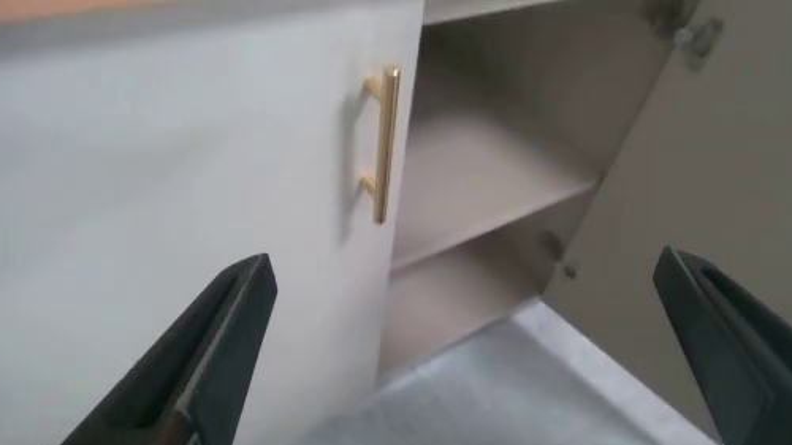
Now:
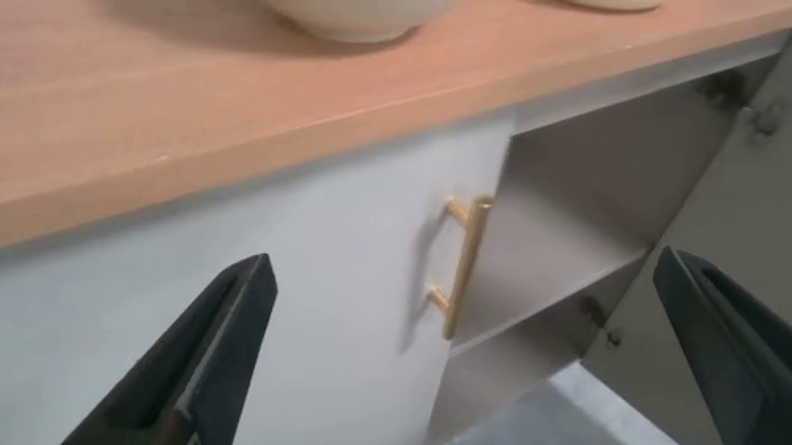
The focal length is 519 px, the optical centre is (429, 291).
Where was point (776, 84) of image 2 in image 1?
[710, 4]
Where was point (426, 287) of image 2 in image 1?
[357, 173]
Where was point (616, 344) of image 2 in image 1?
[572, 276]
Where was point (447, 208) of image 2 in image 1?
[366, 85]
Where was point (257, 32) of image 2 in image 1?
out of view
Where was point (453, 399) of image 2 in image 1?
[414, 329]
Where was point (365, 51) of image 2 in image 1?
out of view
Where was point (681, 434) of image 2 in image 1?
[631, 362]
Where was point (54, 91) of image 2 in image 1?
out of view
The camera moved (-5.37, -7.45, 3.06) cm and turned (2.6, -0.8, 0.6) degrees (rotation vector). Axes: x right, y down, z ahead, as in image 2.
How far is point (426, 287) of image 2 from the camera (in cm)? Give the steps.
In image 1: (357, 173)
Lens distortion: small
Without the rotation = (357, 173) rotated by (-2.6, 0.8, -0.6) degrees = (364, 198)
Disparity in y = 198 − 287 = -89 px
Pixels from centre = 198 − 291 = -93 px
Depth = (focal length × move down − pixels from centre × move ahead) / disparity = (519 × (-7.45) − (-93) × 3.06) / (-89) = (-3866.55 − (-284.58)) / (-89) = -3581.97 / (-89) = 40.2 cm
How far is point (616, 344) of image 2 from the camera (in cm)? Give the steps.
In image 1: (572, 276)
Lens distortion: small
Without the rotation = (572, 276) rotated by (-2.6, 0.8, -0.6) degrees = (580, 298)
Disparity in y = 298 − 344 = -46 px
Pixels from centre = 298 − 291 = 7 px
Depth = (focal length × move down − pixels from centre × move ahead) / disparity = (519 × (-7.45) − 7 × 3.06) / (-46) = (-3866.55 − 21.42) / (-46) = -3887.97 / (-46) = 84.5 cm
